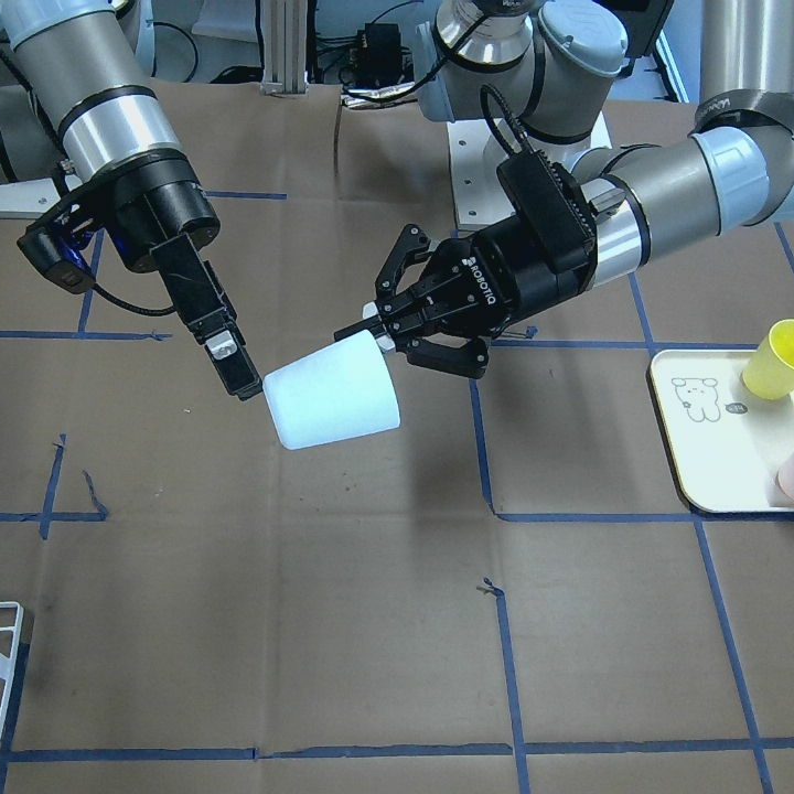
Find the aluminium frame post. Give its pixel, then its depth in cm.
(283, 21), 109.0 cm
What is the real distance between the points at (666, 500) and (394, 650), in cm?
36.3
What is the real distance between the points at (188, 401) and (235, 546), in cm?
19.2
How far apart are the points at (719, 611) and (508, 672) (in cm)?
24.7
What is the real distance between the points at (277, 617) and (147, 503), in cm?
19.4
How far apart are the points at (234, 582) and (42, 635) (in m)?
0.20
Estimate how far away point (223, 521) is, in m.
0.84
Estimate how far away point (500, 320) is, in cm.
55.9
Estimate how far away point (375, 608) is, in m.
0.81
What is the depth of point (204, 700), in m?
0.75
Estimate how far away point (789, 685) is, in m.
0.79
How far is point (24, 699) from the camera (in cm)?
74.6
